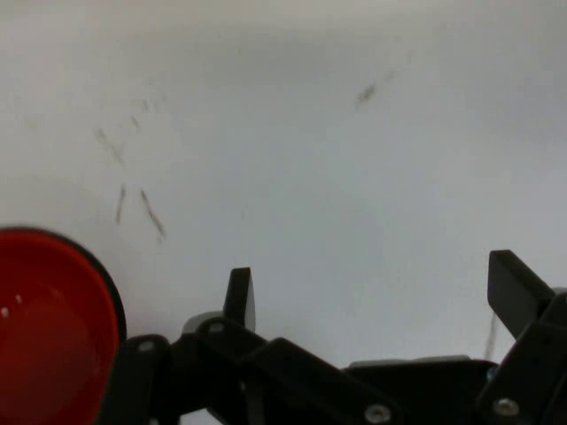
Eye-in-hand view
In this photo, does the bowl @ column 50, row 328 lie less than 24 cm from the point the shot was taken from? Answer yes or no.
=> no
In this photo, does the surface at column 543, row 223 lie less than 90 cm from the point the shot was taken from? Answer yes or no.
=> yes
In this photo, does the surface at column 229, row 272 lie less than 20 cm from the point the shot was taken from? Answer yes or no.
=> no
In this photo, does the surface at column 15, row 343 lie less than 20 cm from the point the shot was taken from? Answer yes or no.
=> no
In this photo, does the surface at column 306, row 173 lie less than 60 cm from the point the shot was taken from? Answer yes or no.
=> yes
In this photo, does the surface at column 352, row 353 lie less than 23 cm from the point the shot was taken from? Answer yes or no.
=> no
